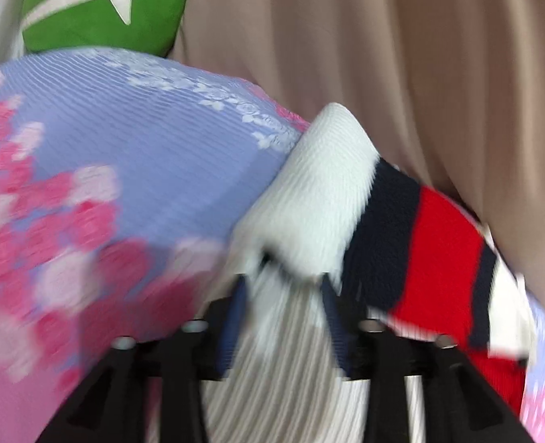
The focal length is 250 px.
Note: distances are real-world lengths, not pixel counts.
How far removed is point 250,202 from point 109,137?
0.425ft

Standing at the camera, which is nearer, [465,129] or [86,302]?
[86,302]

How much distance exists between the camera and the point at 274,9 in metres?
0.25

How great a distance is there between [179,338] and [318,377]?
0.09 m

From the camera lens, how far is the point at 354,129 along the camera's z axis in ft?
0.79

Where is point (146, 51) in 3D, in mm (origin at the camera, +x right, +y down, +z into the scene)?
(-222, -291, 314)

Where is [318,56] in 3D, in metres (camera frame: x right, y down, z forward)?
(0.060, -0.224, 0.280)

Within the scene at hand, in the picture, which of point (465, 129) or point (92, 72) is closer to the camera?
point (92, 72)

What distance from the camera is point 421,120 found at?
0.922 feet

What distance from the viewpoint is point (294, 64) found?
0.31 meters

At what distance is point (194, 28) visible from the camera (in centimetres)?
30.7

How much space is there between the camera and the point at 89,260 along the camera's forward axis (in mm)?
114

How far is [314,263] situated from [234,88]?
241 mm

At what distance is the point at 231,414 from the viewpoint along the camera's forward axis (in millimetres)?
98

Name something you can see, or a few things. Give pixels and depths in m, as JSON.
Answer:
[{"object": "floral lilac-and-pink bedspread", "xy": [131, 179], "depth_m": 0.151}]

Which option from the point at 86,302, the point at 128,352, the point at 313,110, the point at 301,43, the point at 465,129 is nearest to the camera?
the point at 128,352

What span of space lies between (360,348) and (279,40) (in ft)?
1.22

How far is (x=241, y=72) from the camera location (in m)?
0.35
